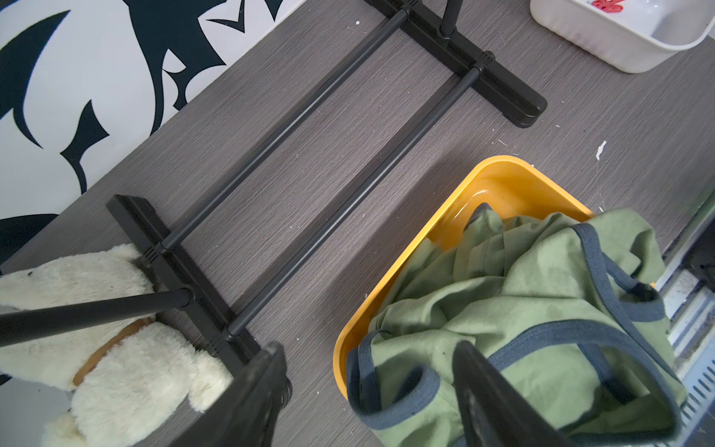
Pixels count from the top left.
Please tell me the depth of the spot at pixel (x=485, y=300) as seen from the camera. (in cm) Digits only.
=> 22.9
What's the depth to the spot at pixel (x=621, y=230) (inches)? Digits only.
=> 11.5
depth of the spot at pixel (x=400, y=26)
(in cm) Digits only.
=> 44.8
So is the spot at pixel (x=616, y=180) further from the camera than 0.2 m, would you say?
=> Yes.
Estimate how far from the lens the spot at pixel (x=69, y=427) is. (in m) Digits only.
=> 0.267
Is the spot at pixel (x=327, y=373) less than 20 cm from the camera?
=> No.
